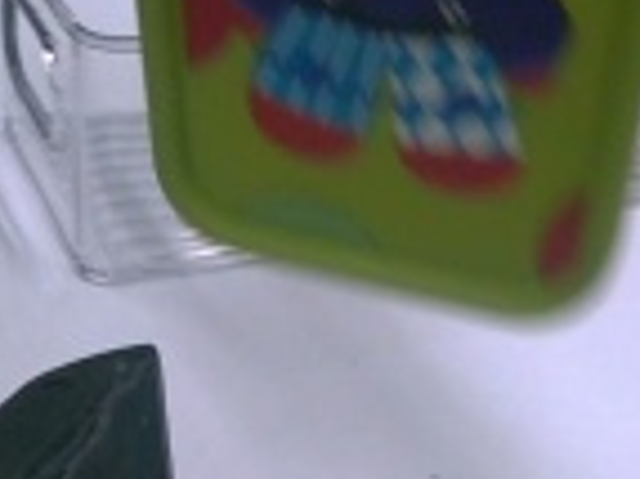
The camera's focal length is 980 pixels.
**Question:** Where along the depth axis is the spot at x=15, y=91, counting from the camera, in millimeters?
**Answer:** Roughly 315 millimeters from the viewpoint.

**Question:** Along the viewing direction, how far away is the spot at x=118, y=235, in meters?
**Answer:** 0.285 meters.

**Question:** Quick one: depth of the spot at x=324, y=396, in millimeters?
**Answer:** Somewhere near 258 millimeters.

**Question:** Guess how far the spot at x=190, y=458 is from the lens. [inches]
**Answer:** It's 9.2 inches away.

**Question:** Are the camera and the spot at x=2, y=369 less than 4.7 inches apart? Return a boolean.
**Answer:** False

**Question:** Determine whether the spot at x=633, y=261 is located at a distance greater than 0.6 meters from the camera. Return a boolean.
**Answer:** False

